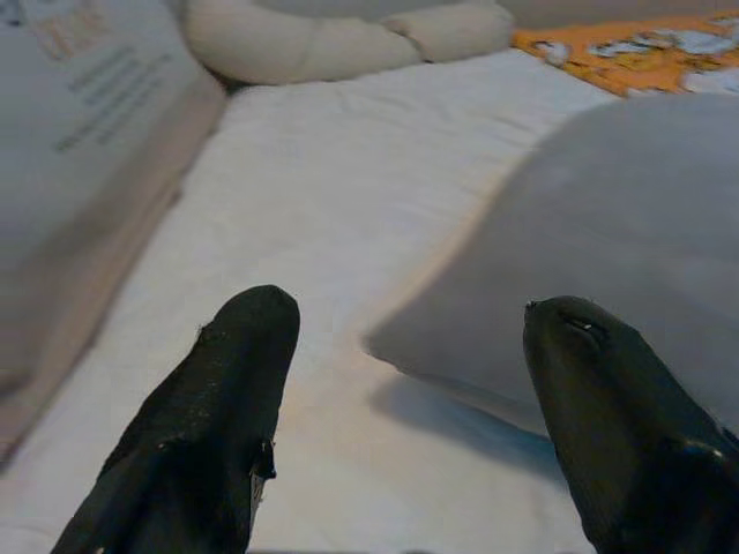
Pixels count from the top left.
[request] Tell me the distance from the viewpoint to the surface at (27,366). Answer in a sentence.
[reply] In this image, the depth of the surface at (27,366) is roughly 0.40 m.
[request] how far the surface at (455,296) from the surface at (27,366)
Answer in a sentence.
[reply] The surface at (455,296) and the surface at (27,366) are 0.37 m apart.
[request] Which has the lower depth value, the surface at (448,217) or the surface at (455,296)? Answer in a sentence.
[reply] Of the surface at (448,217) and the surface at (455,296), nearest the camera position is the surface at (455,296).
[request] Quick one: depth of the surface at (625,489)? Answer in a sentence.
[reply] The z-distance from the camera to the surface at (625,489) is 0.07 m.
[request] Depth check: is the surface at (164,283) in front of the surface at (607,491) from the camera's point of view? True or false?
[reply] False.
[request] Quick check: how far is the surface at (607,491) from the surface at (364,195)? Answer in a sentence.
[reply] The actual distance between the surface at (607,491) and the surface at (364,195) is close to 0.55 m.
